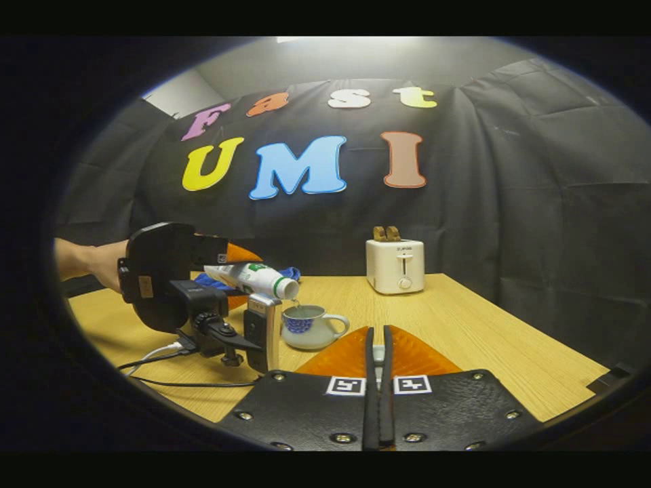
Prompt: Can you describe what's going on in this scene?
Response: A person's arm is at the left with a black hand-held gripper, which is tipping a white bottle over a cup on a table. A white toaster with toast sticking out stands farther back, and a second black and orange gripper is in the foreground. Behind it all, a dark backdrop carries colourful letters spelling "Fast UMI".

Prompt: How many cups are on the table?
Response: Just one

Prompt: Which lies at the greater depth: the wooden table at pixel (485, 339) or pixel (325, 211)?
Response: Pixel (325, 211) is deeper.

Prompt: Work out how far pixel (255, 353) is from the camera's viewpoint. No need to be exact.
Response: 0.15 m, roughly.

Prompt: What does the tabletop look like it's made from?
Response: It looks like light-coloured wood.

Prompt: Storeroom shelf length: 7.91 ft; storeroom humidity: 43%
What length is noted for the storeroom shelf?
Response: 7.91 ft

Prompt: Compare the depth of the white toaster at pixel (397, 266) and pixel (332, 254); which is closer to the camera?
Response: The nearer one is the white toaster at pixel (397, 266).

